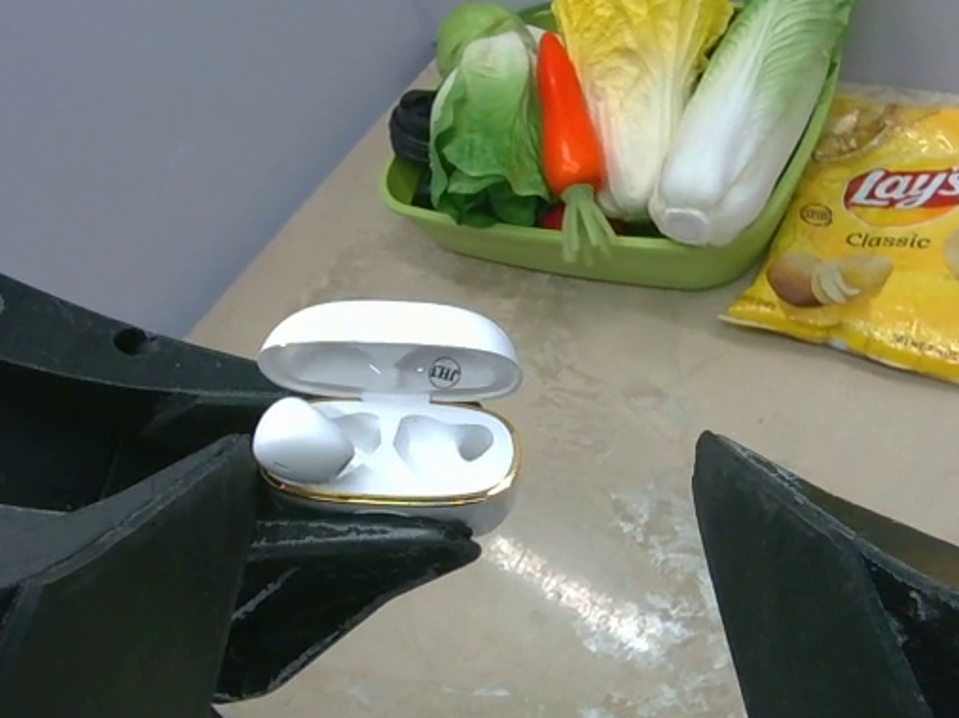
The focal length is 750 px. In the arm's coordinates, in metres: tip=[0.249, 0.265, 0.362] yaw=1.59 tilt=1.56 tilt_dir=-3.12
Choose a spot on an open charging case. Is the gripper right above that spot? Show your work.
Open charging case: at (393, 351)
Spot straight below the gripper: (476, 451)
Offset right in the image ≈ -0.010 m
Offset up in the image ≈ 0.013 m
Image right, in the arm's axes = (cos(yaw), sin(yaw)) = (cos(1.59), sin(1.59)) = (-0.019, 1.000)
Image up, in the arm's axes = (-sin(yaw), cos(yaw)) = (-1.000, -0.019)
Move = offset right · image right + offset up · image up = -0.010 · (-0.019, 1.000) + 0.013 · (-1.000, -0.019) = (-0.013, -0.010) m
Target = tip + move = (0.249, 0.265) + (-0.013, -0.010) = (0.236, 0.255) m
Distance to move = √((-0.013)² + (-0.010)²) = 0.016 m
Lined up (within 0.02 m)? 0.016 < 0.02, so yes
